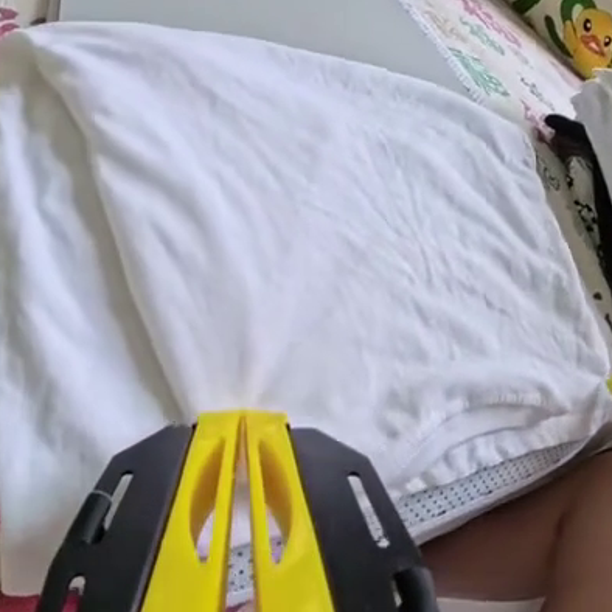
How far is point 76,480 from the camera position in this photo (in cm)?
18.3

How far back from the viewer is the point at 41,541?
0.159m

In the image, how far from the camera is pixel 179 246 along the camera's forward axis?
0.271 metres

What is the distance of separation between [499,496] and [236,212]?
0.335 meters

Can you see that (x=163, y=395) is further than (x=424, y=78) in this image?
No

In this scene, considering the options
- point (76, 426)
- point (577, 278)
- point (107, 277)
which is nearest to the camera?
point (76, 426)

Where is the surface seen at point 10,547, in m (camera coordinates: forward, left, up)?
(0.149, 0.137, -0.107)

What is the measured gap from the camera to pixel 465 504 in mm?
333

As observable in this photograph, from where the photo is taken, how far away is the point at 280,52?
426 millimetres

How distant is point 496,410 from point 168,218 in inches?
11.72

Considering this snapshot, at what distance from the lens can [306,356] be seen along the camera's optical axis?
28.2 centimetres

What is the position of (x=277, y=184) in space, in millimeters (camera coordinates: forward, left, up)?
(338, 20, 95)

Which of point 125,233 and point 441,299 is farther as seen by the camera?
point 441,299

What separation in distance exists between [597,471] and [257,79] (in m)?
0.539

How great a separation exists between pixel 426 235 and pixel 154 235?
0.815 ft

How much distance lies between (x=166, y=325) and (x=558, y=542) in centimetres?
46.5

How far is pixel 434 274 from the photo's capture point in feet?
1.263

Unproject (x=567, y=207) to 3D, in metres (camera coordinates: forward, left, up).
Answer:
(0.704, -0.457, 0.189)

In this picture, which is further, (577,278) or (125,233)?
(577,278)

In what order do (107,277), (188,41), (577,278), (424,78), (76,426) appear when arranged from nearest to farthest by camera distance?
(76,426) → (107,277) → (188,41) → (577,278) → (424,78)

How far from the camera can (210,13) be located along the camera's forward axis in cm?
45.5

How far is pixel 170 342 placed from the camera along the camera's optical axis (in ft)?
0.796

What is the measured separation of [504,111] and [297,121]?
57.1 cm
